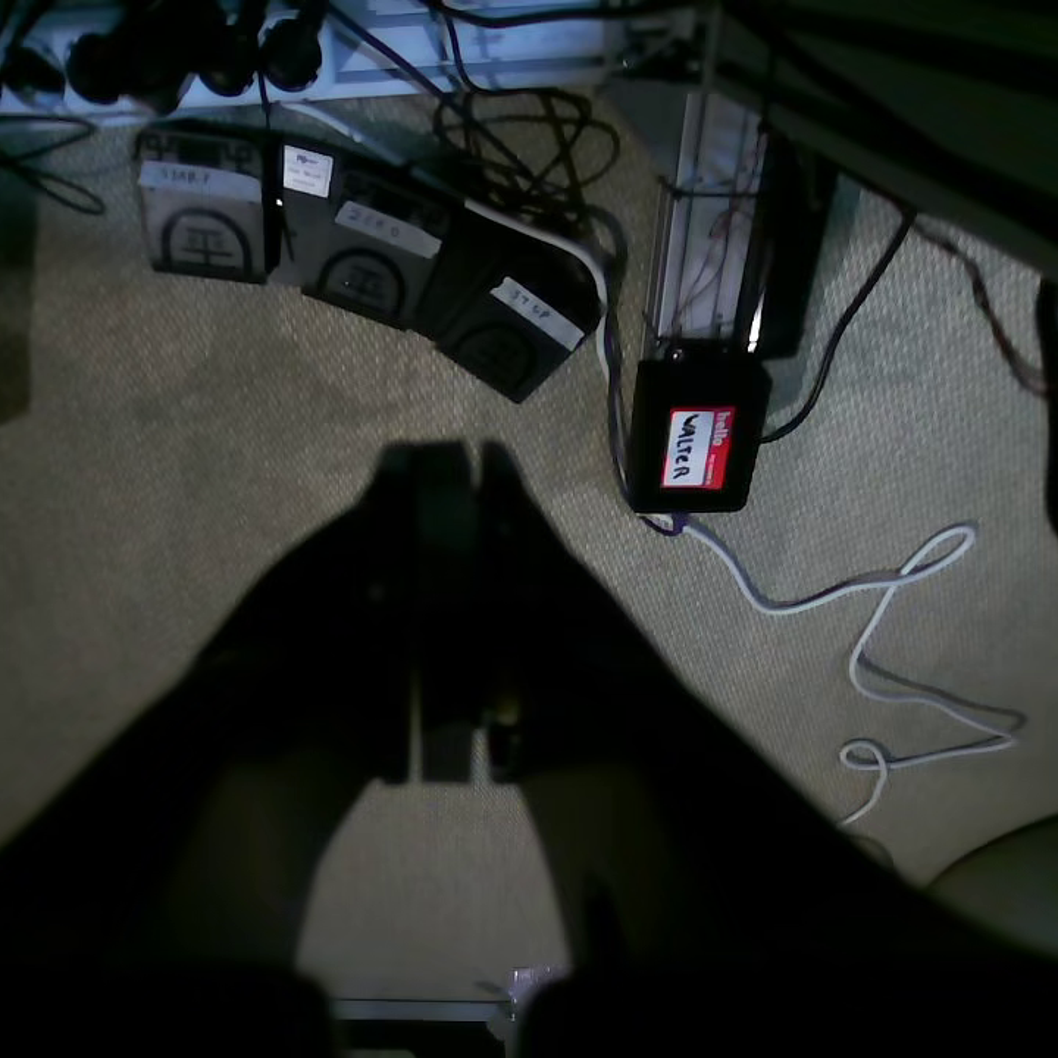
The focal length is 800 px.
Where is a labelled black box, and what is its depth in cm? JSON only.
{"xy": [695, 443], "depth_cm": 64.2}
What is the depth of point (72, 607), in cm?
87.4
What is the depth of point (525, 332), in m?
0.64
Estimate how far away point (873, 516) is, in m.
0.83
